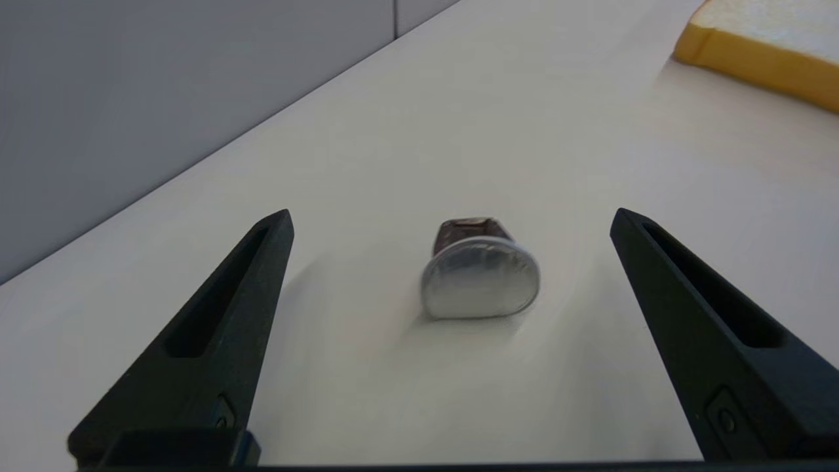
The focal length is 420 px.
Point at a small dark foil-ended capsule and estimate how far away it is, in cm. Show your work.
Pixel: (482, 271)
Opposite edges: (425, 268), (537, 268)
Apparent size = 537 - 425 = 112 px
Physical size ≈ 3.3 cm
Depth = focal length × physical size / apparent size = 420 × 3.3 / 112 = 12.4 cm
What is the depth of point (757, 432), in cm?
6.8
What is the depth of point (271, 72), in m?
0.196
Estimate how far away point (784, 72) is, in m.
0.211
